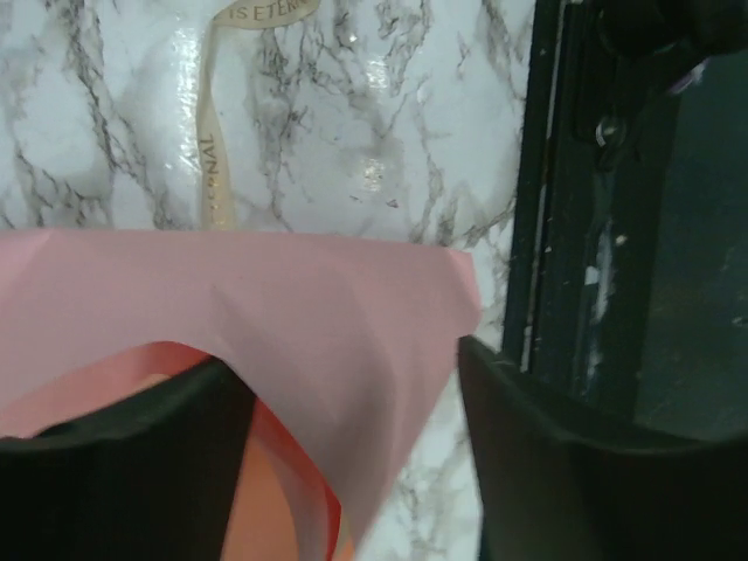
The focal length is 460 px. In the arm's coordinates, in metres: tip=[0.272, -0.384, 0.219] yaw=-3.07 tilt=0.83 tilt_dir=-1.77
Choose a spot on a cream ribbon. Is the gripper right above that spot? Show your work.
Cream ribbon: at (216, 198)
Going straight down, the gripper lands at: (292, 289)
Gap right in the image ≈ -0.051 m
Gap up in the image ≈ 0.065 m
Image right, in the arm's axes = (cos(yaw), sin(yaw)) = (cos(-3.07), sin(-3.07)) = (-0.997, -0.072)
Image up, in the arm's axes = (-sin(yaw), cos(yaw)) = (0.072, -0.997)
Move = gap right · image right + gap up · image up = -0.051 · (-0.997, -0.072) + 0.065 · (0.072, -0.997) = (0.056, -0.061) m
Goal = tip + move = (0.272, -0.384) + (0.056, -0.061) = (0.328, -0.445) m
Length of the move = √(0.056² + (-0.061)²) = 0.083 m
Lined up (within 0.02 m)? 0.083 ≥ 0.02, so no
